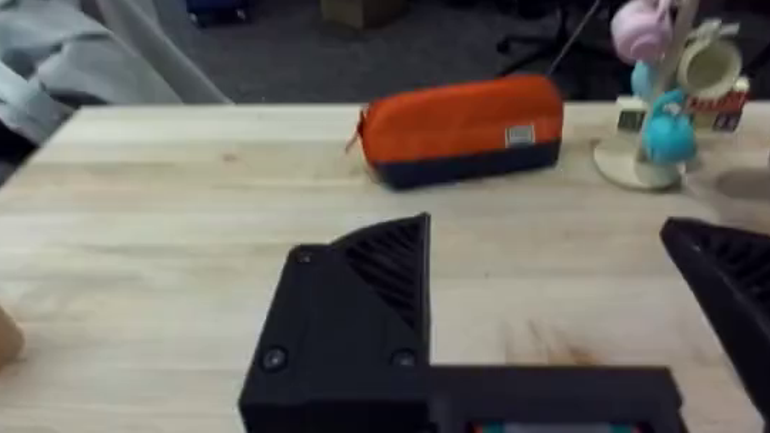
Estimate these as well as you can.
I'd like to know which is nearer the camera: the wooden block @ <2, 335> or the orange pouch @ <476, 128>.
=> the wooden block
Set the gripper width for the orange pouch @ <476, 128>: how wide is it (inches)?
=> 4.1 in
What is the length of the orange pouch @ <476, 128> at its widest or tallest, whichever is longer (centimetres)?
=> 23.2 cm
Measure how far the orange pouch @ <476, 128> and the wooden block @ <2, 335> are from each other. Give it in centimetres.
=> 45.7 cm
